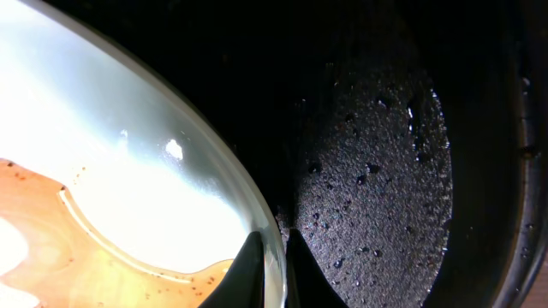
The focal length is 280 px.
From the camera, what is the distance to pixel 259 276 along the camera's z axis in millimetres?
68

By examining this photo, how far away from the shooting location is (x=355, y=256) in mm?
107

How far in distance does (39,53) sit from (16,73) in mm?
10

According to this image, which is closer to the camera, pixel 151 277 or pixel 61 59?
pixel 61 59

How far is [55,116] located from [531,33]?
12.5 cm

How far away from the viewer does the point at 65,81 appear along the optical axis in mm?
73

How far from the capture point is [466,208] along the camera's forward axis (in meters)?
0.093

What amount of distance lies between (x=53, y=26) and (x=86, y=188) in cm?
4.9

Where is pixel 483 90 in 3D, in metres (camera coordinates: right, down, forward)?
(0.057, -0.017, 0.074)

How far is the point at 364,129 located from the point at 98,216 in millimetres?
94

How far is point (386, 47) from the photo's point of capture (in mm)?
70

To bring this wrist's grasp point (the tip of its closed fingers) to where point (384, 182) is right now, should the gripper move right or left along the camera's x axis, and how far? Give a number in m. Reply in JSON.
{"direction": "right", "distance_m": 0.037}

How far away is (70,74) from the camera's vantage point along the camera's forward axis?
0.072m

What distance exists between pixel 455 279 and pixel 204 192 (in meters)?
0.100

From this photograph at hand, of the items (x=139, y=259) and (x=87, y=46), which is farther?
(x=139, y=259)

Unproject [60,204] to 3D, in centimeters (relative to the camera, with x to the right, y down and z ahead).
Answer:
(-7.3, 1.8, 9.5)

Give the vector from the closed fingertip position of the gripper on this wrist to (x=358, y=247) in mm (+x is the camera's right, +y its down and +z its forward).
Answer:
(33, 1, 10)

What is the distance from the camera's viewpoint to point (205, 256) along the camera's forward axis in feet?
0.339

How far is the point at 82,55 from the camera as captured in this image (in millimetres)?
69

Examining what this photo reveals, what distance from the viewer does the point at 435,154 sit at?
0.278 ft

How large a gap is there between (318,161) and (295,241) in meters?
0.026

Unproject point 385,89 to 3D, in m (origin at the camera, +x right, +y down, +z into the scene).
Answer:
(0.031, -0.017, 0.075)

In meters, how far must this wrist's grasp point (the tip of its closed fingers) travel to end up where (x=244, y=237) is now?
0.011

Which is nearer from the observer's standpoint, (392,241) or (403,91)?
(403,91)
